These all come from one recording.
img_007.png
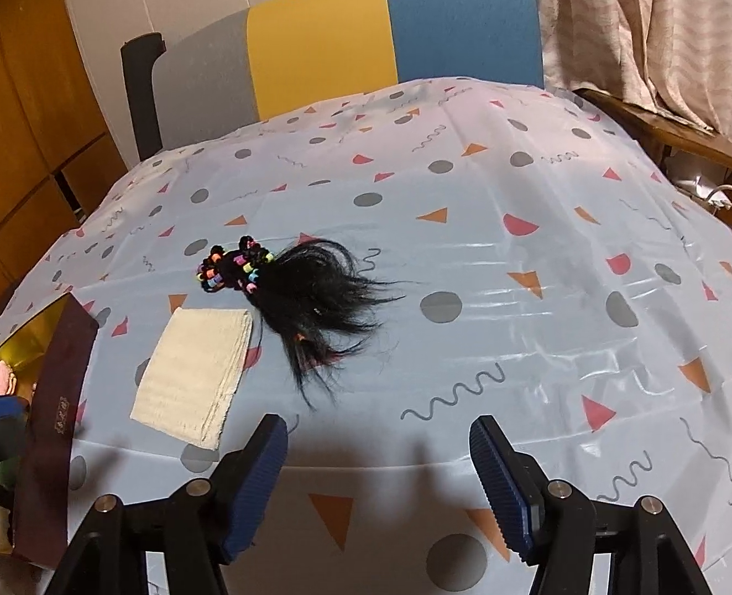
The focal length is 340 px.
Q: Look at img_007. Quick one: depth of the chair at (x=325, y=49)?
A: 687 millimetres
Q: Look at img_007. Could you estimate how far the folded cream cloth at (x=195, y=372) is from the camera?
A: 216 millimetres
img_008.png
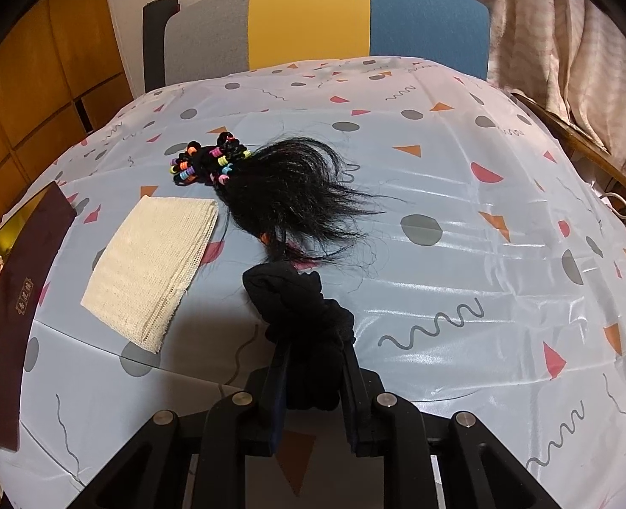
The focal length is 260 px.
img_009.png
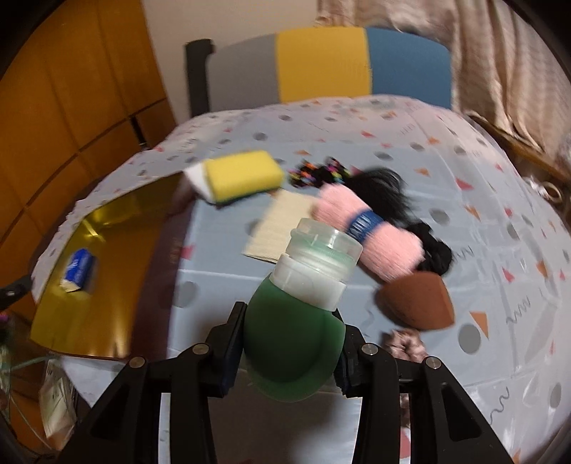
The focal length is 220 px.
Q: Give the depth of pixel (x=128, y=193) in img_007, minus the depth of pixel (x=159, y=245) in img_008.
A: 410 millimetres
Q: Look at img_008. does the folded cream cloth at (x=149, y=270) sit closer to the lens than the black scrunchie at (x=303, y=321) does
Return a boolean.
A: false
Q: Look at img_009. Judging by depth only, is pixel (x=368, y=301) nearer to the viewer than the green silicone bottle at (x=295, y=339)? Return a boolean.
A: false
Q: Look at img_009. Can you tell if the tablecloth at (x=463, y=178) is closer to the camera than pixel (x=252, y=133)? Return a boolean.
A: true
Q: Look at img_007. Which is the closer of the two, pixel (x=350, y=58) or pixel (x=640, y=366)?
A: pixel (x=640, y=366)
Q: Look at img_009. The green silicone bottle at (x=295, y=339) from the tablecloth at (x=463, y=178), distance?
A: 399 millimetres
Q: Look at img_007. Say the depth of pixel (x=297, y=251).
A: 252 millimetres
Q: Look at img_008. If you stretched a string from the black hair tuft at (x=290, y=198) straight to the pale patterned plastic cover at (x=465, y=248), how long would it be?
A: 121 millimetres
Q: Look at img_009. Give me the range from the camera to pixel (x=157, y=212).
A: 325 millimetres
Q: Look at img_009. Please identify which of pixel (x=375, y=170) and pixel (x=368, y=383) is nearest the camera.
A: pixel (x=368, y=383)
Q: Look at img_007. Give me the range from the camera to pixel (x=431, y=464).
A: 165 millimetres
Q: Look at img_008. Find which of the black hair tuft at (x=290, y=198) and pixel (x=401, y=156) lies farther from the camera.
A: pixel (x=401, y=156)
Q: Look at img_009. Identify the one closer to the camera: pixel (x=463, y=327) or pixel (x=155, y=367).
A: pixel (x=155, y=367)
